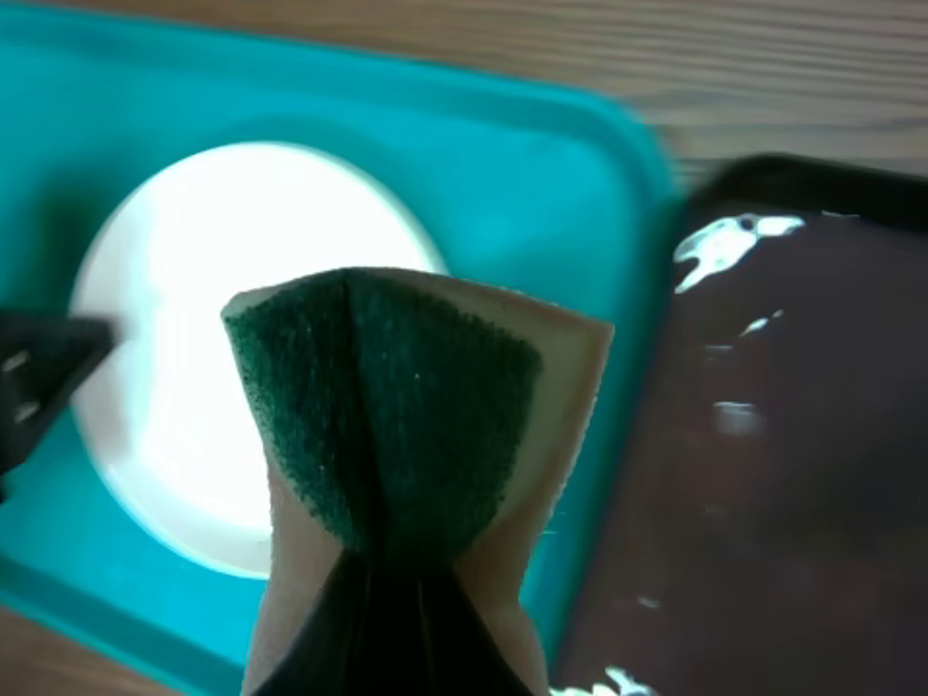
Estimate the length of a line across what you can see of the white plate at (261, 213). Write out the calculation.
True size ≈ 19.1 cm
Edge pixels: (125, 505), (324, 156)
Size in the image = √((324 − 125)² + (505 − 156)²) = 402 px
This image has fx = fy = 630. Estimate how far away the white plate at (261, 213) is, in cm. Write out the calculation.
Distance from the camera = focal length × true size / size in the image = 630 × 19.1 / 402 = 29.9 cm
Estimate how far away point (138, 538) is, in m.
0.32
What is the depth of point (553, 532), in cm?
25.1
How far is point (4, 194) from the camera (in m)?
0.33
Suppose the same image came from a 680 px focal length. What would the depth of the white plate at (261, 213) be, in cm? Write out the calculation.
Distance from the camera = focal length × true size / size in the image = 680 × 19.1 / 402 = 32.3 cm
